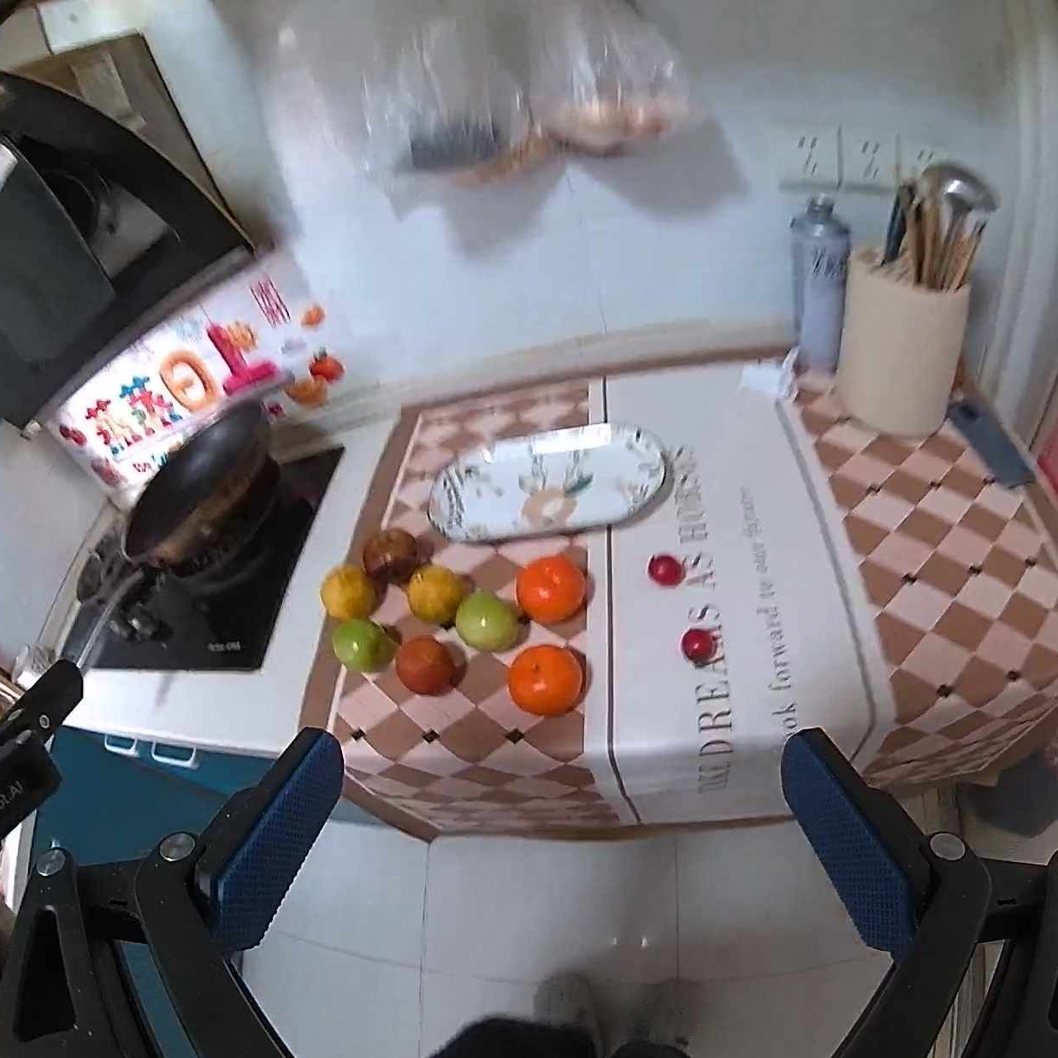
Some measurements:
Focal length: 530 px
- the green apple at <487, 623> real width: 0.064 meters
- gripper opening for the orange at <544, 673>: 0.065 meters
